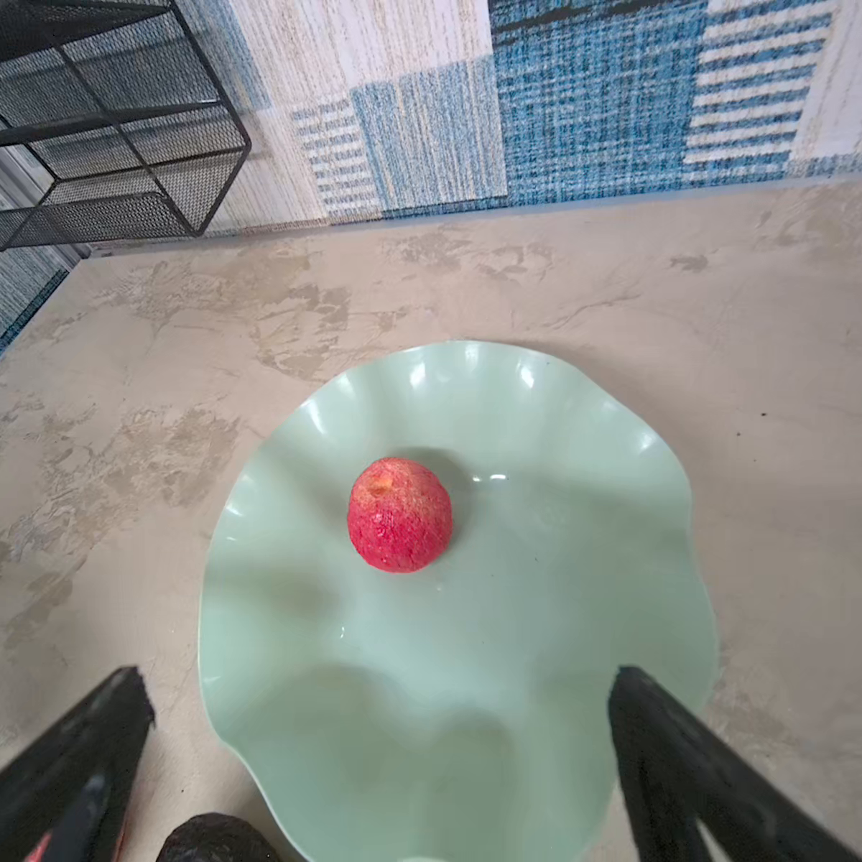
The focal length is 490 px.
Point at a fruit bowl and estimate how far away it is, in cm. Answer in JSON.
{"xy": [407, 698], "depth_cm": 24.2}
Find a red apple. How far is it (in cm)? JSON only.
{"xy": [397, 504], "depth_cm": 24.7}
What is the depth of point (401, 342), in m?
0.39
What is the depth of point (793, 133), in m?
0.36
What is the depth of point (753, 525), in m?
0.24
